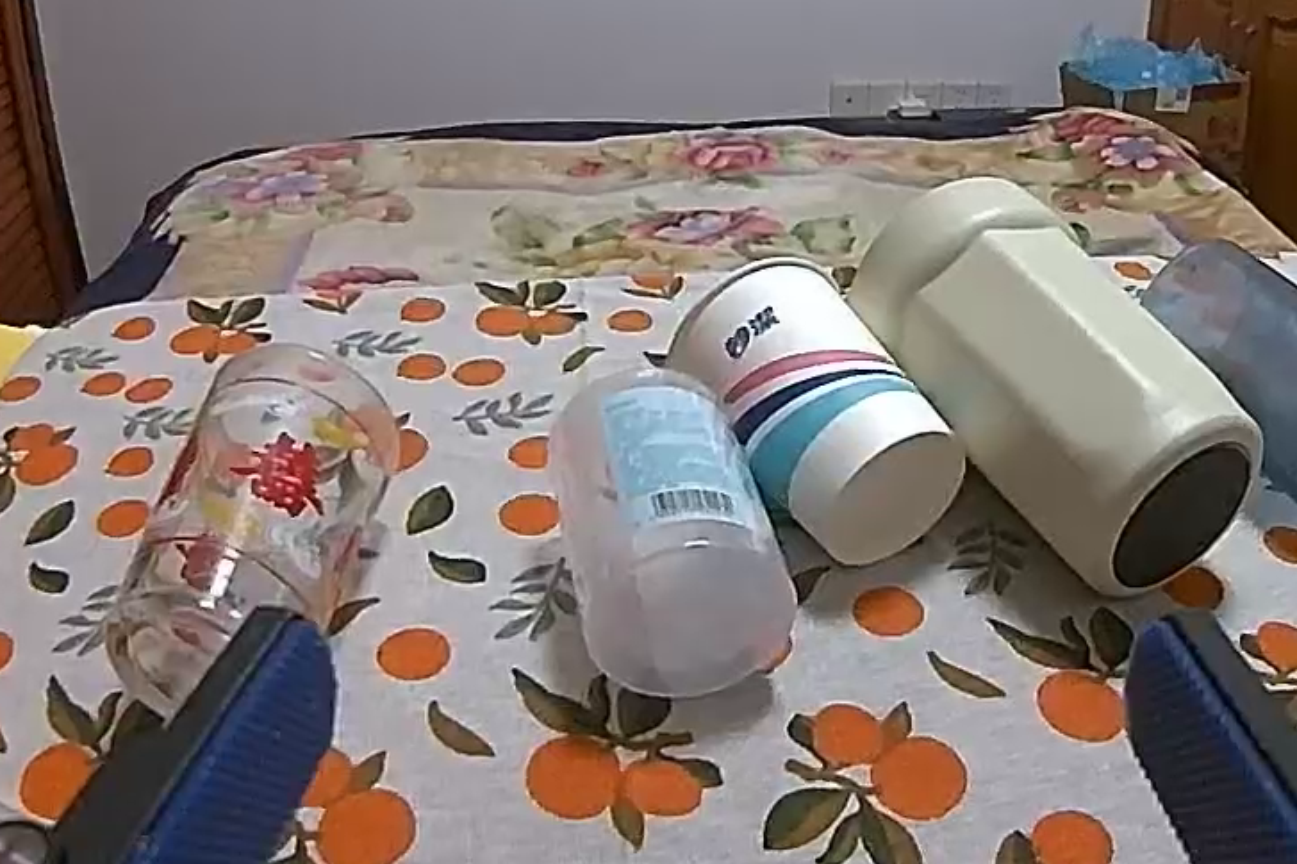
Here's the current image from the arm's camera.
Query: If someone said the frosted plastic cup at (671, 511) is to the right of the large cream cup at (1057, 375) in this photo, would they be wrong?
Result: yes
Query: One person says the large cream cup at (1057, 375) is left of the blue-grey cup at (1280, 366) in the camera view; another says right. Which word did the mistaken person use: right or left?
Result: right
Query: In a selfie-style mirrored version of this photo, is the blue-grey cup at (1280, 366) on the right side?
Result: no
